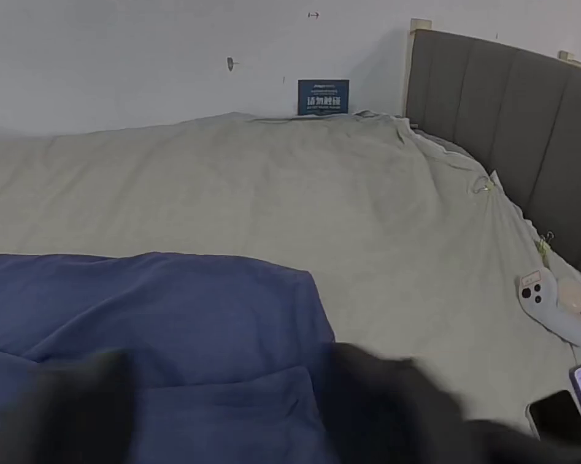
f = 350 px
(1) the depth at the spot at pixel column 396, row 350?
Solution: The depth is 38.1 cm.
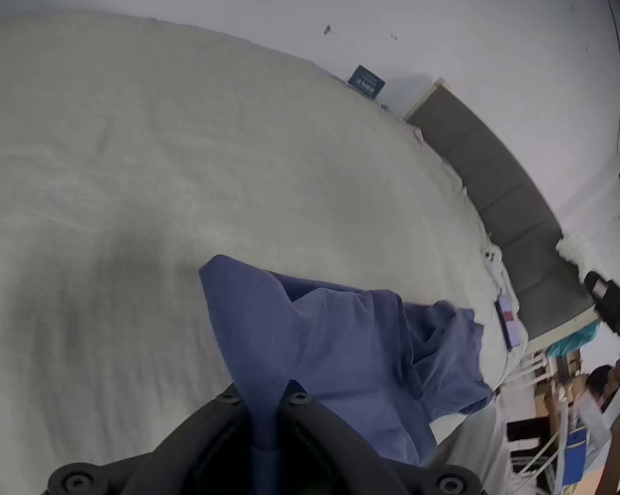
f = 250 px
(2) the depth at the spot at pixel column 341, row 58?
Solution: The depth is 92.6 cm.
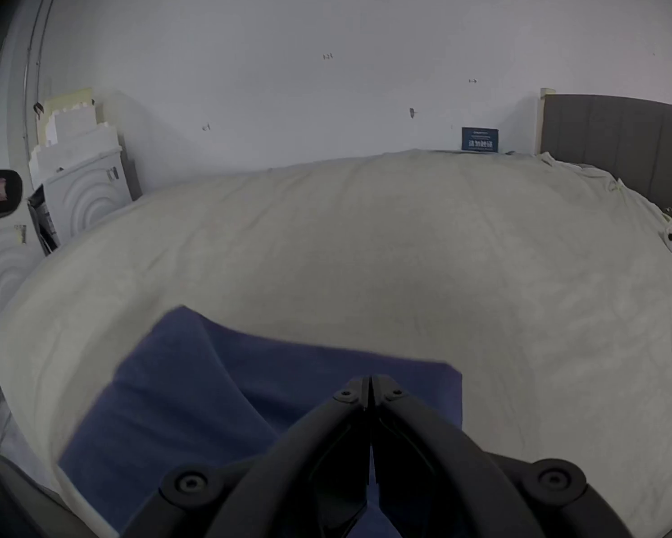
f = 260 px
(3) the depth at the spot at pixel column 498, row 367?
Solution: The depth is 15.1 cm.
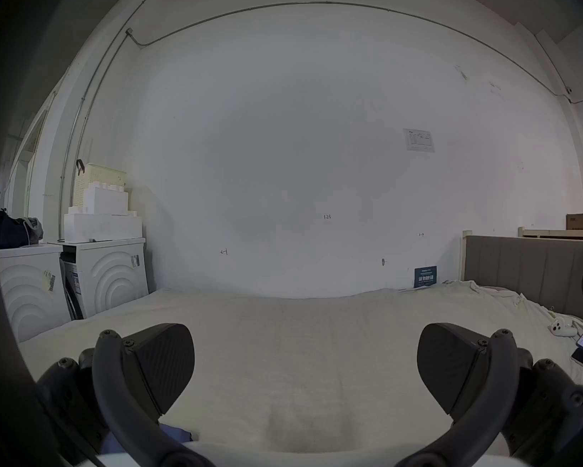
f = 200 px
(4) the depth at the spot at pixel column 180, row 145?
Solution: The depth is 124.2 cm.
